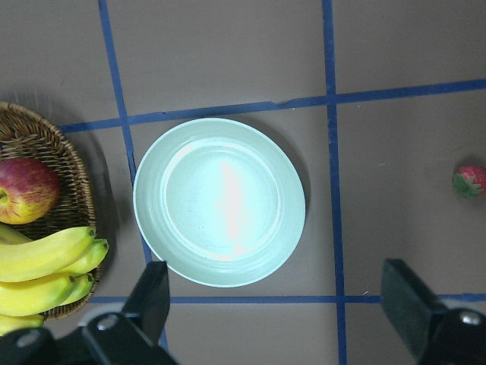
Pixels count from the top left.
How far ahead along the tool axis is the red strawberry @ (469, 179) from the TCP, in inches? About 7.9 inches.
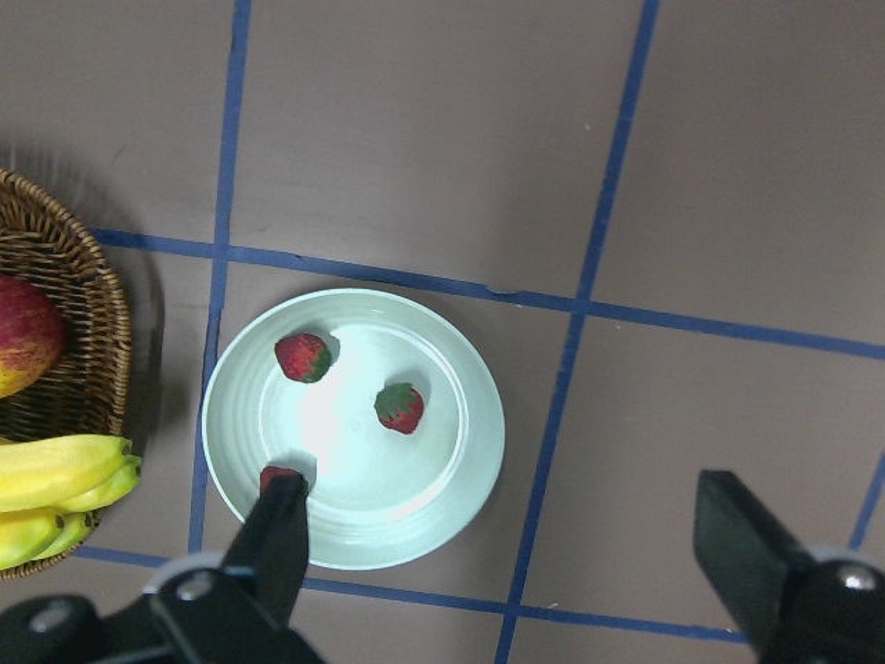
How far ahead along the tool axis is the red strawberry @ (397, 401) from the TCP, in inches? About 10.0 inches.
